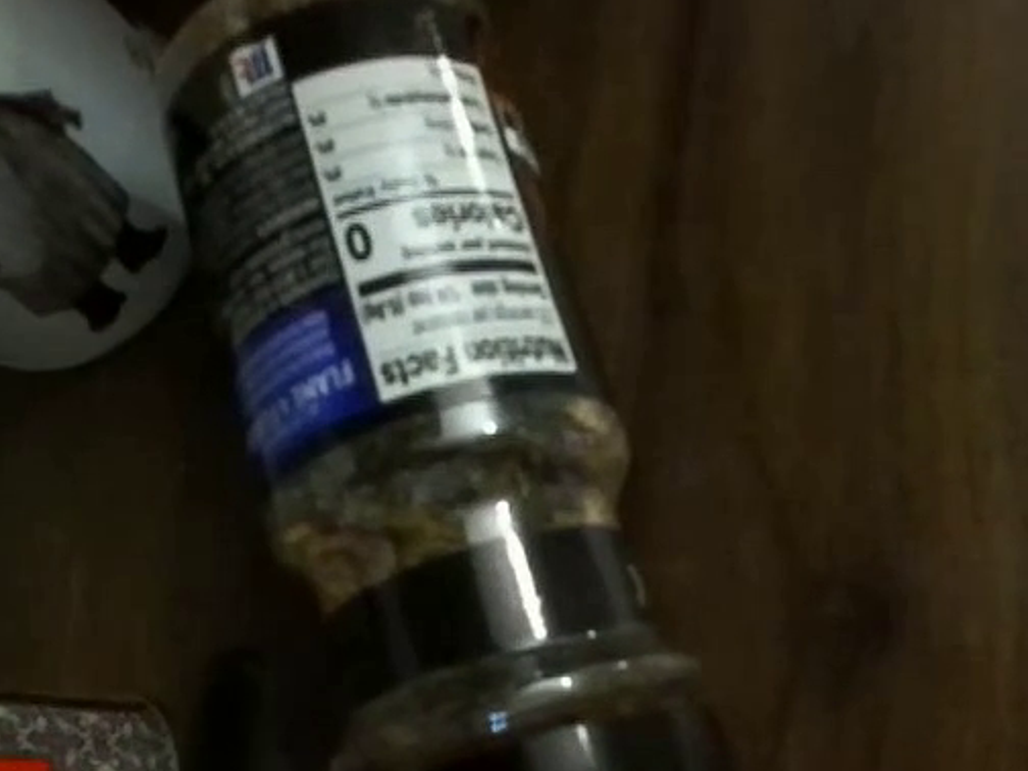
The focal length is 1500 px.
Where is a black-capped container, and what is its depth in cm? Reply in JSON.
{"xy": [531, 757], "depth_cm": 18.0}
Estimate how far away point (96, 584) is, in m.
0.27
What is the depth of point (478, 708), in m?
0.18
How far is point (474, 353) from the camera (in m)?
0.19
